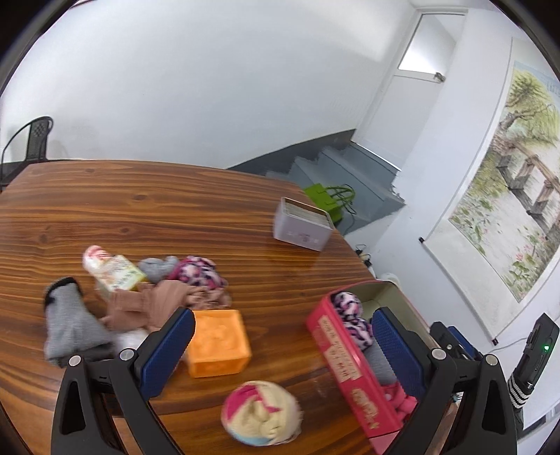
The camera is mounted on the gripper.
Operator: What's the z-distance of the surface at column 159, row 275 from the camera?
Robot: approx. 221 mm
Operator: What's the range from the camera to the surface at column 239, row 364?
Robot: approx. 182 mm
Operator: Estimate the camera's range to the surface at column 183, row 103.
Robot: approx. 1237 mm
Operator: What distance separates the surface at column 259, row 93 from the camera?
Robot: approx. 1369 mm
Operator: How far is the surface at column 275, row 120 away from the surface at column 159, row 275?
Robot: approx. 1718 mm
Operator: How far into the scene is the surface at column 275, row 120, counting from the camera?
Robot: approx. 1563 mm
